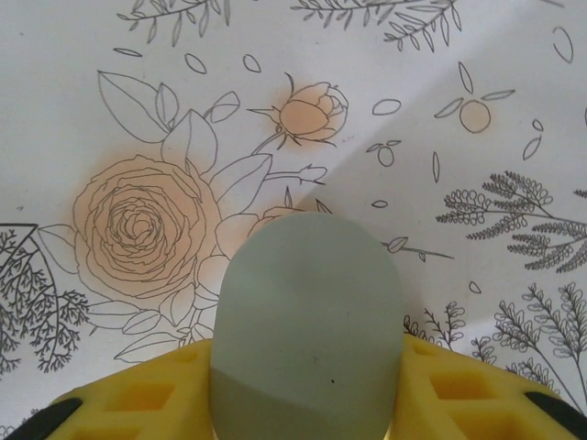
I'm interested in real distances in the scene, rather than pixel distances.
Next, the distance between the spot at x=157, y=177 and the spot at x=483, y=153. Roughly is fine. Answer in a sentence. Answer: It comes to 9 cm.
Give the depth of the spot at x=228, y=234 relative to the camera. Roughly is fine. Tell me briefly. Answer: Approximately 10 cm.
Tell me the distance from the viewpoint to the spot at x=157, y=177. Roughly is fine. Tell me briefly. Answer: Around 10 cm.
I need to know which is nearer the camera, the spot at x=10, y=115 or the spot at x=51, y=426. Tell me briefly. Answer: Going with the spot at x=51, y=426.
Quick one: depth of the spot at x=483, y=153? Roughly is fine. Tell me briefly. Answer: About 10 cm from the camera.
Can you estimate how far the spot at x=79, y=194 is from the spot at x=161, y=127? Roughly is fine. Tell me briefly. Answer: Estimated: 3 cm.
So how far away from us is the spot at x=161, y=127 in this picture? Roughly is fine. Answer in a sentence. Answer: Its depth is about 10 cm.
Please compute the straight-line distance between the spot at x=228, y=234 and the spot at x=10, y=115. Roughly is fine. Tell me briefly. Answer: About 7 cm.
